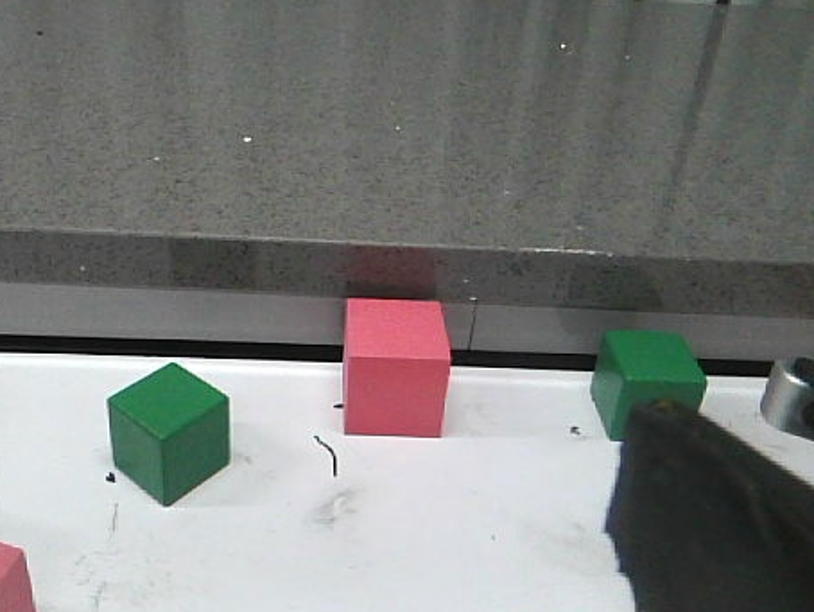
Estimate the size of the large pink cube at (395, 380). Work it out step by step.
True size ≈ 8.2 cm
Edge pixels: (393, 435), (398, 301)
Size in the image = √((398 - 393)² + (435 - 301)²) = 134 px
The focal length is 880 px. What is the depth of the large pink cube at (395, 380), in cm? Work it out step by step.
Distance from the camera = focal length × true size / size in the image = 880 × 8.2 / 134 = 53.9 cm
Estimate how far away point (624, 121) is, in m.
0.74
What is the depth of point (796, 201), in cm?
61.9
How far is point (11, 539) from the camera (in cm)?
45.7
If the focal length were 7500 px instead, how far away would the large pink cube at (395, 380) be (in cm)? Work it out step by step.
Distance from the camera = focal length × true size / size in the image = 7500 × 8.2 / 134 = 459.0 cm
